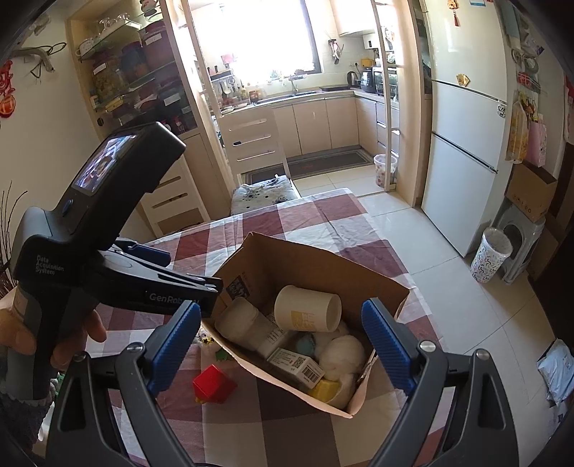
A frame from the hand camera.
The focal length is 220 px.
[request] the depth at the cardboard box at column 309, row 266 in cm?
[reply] 29.6 centimeters
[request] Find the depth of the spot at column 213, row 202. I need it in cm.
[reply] 131.2 centimeters
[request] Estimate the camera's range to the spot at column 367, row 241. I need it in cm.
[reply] 47.6 centimeters
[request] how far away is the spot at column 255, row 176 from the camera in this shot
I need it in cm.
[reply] 224.4 centimeters
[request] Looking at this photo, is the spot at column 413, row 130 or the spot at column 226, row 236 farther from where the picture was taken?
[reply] The spot at column 413, row 130
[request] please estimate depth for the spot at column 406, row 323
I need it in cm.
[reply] 32.4 centimeters
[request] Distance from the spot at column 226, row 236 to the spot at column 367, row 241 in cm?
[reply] 36.2 centimeters
